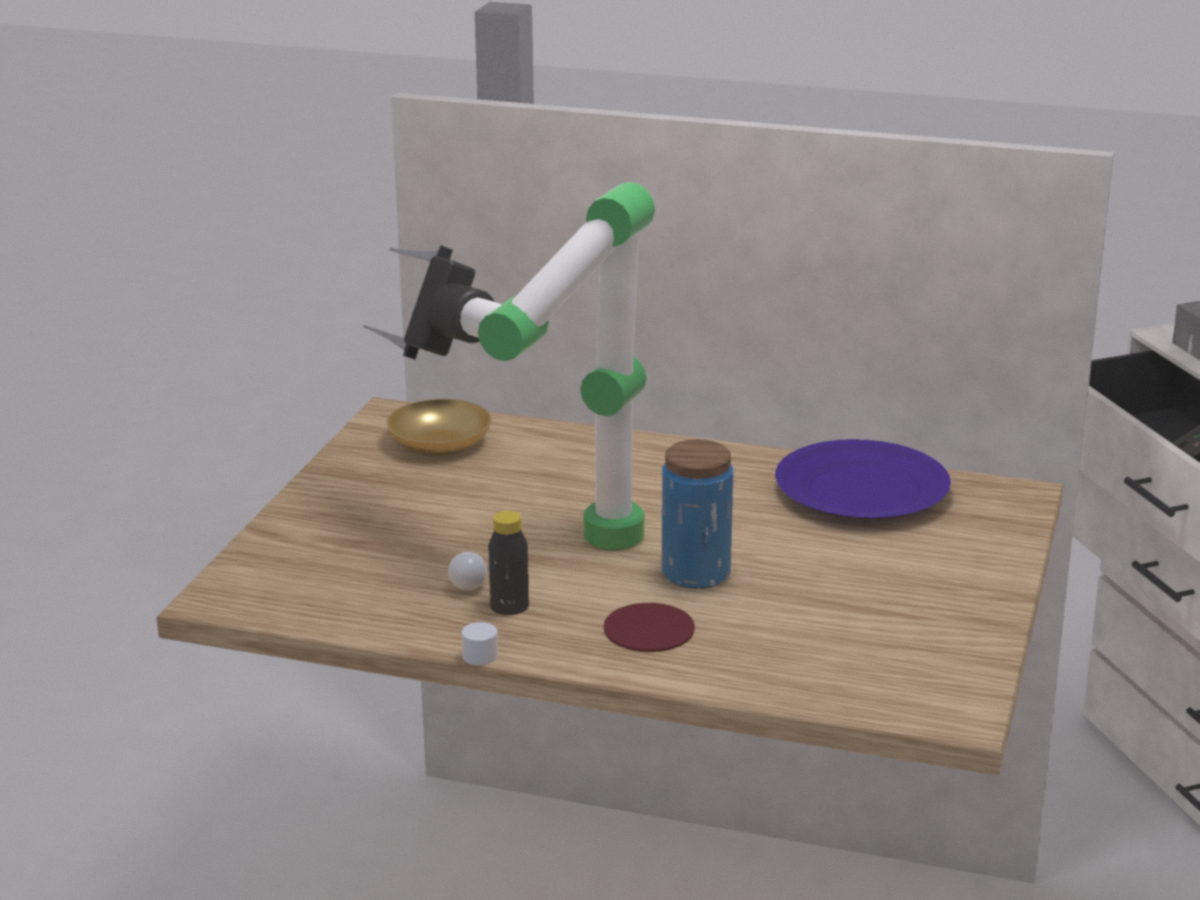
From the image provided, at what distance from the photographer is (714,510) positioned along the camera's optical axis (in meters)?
2.241

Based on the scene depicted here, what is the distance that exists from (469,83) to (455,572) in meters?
4.678

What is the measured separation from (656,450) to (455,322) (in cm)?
45.5

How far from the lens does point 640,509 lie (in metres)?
2.384

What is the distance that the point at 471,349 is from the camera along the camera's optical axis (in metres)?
2.849

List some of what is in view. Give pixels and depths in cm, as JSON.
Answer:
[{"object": "cylinder", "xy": [479, 643], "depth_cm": 213.2}, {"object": "plate", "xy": [862, 478], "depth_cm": 252.2}]

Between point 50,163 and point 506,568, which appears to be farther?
point 50,163

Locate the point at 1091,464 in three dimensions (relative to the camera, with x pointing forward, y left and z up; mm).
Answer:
(2892, -693, -20)

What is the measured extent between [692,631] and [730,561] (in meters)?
0.131

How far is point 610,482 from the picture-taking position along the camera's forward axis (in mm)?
2342

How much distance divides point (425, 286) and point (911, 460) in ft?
2.161

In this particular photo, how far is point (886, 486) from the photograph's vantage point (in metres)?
2.502

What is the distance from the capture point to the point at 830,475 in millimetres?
2530

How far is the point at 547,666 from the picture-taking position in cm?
214.1

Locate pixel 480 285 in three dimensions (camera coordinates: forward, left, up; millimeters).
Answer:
(2802, 163, 225)

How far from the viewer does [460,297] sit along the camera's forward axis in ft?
7.344

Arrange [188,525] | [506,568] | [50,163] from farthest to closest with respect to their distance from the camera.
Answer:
[50,163] > [188,525] > [506,568]

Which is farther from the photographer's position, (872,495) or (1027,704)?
(1027,704)
